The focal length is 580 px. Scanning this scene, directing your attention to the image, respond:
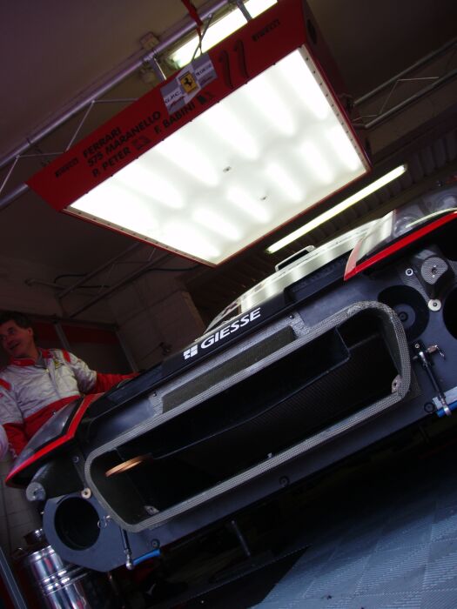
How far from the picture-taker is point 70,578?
11.3 feet

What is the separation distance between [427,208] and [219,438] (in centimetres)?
138

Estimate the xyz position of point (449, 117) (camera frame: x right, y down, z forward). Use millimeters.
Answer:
(3365, -2855, 8766)

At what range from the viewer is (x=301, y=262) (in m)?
3.72

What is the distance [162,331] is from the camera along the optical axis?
977 centimetres

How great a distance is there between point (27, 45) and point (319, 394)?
410cm

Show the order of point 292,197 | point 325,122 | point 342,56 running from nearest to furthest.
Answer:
point 325,122, point 292,197, point 342,56

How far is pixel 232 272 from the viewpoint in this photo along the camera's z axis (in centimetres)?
1124

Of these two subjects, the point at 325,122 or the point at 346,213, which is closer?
the point at 325,122

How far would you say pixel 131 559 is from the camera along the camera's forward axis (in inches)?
107

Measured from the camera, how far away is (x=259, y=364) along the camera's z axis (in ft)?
7.79

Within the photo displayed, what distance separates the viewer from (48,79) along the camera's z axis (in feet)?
17.5

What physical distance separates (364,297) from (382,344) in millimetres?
218

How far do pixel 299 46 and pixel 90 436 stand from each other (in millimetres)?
2881

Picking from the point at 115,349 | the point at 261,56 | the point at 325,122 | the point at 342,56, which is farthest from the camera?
the point at 115,349

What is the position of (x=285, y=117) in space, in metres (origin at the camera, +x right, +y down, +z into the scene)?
(0.48, -1.56, 4.81)

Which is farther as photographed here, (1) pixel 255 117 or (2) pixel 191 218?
(2) pixel 191 218

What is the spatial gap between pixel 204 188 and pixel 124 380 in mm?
2759

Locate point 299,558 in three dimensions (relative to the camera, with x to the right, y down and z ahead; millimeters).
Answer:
(349, 1260, 2850)

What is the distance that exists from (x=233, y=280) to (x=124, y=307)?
2583mm

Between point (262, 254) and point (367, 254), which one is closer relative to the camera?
point (367, 254)

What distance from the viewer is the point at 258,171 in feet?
17.8

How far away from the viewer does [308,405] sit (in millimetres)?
2580
